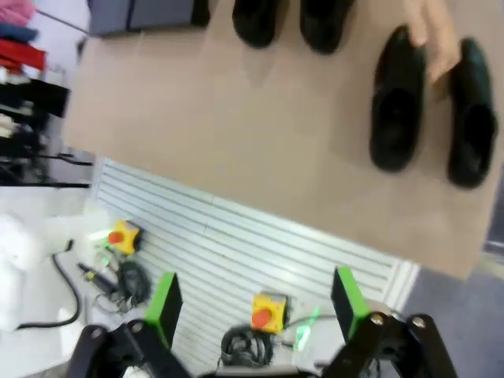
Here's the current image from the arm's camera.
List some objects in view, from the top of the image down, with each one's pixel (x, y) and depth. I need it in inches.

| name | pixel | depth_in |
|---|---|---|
| black shoe | [253, 20] | 17.8 |
| black shoe | [321, 21] | 15.6 |
| black shoe | [399, 74] | 14.4 |
| black shoe | [475, 128] | 13.4 |

